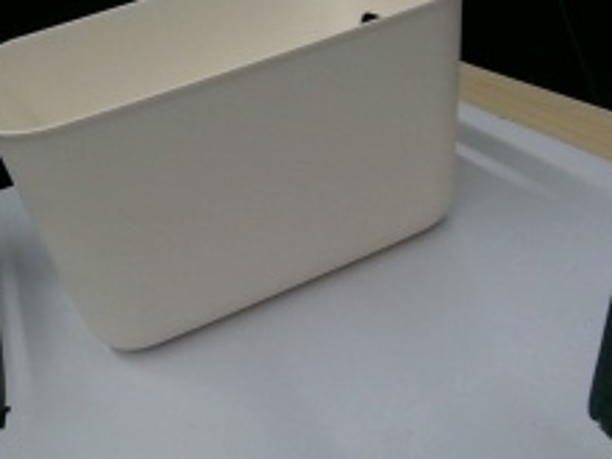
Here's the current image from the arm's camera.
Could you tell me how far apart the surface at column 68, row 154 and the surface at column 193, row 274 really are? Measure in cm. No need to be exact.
They're about 10 centimetres apart.
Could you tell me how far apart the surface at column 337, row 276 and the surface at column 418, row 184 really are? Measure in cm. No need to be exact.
They're about 7 centimetres apart.
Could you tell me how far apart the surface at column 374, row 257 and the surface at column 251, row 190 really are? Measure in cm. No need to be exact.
They're about 11 centimetres apart.
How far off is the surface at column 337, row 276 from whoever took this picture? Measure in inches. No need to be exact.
Looks like 15 inches.
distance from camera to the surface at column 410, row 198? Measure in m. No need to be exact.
Roughly 0.37 metres.
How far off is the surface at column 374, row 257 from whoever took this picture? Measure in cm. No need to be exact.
39 centimetres.
